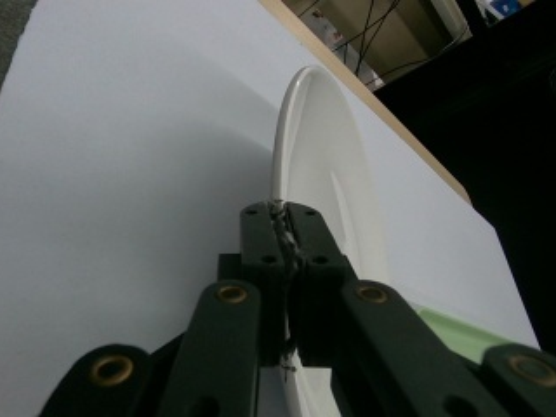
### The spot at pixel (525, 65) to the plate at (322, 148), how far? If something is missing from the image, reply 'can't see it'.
100.2 centimetres

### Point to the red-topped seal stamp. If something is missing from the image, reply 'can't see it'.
can't see it

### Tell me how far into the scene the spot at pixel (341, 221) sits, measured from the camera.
27.1 centimetres

